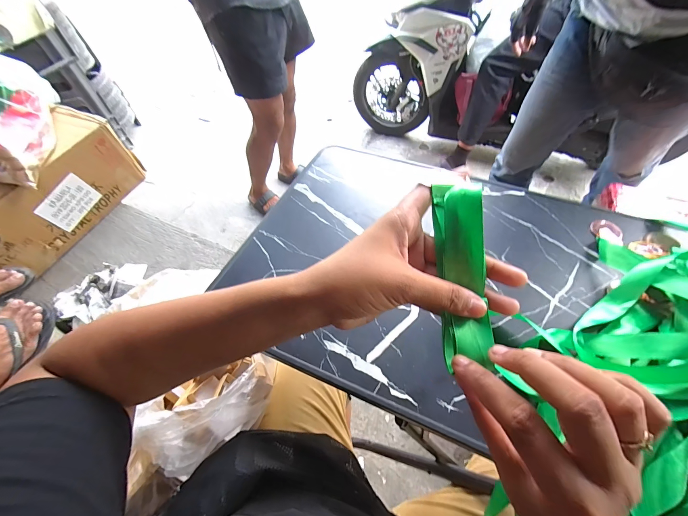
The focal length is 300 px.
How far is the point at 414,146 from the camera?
183.7 cm

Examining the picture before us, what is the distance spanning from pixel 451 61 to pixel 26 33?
1.568 metres

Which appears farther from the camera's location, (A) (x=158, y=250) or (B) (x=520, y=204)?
(A) (x=158, y=250)

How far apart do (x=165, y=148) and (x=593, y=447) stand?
7.165 feet

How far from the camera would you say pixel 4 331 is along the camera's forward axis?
0.639 meters

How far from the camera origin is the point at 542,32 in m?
1.097

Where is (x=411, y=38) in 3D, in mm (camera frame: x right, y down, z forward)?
(293, -948, 1316)

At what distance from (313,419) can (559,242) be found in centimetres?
46.3

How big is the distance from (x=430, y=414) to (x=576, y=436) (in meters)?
0.179

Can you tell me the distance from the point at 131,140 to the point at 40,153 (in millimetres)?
1018

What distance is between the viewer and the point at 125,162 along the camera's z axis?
1086mm

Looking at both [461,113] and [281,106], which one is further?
[461,113]

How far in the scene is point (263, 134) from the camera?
1.097m

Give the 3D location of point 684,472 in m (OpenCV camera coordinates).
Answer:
(0.270, 0.170, 0.241)

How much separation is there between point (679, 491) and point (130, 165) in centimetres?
145.5

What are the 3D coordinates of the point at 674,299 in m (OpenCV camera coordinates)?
(0.370, 0.047, 0.340)

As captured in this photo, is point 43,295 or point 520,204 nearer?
point 520,204

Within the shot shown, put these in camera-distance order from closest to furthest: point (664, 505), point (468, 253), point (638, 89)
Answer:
point (468, 253)
point (664, 505)
point (638, 89)

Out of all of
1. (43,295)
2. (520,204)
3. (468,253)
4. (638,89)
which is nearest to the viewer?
(468,253)

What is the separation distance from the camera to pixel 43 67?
1.226 m

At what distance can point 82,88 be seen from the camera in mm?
1378

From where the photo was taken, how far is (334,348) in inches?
13.65

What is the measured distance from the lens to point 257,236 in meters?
0.444
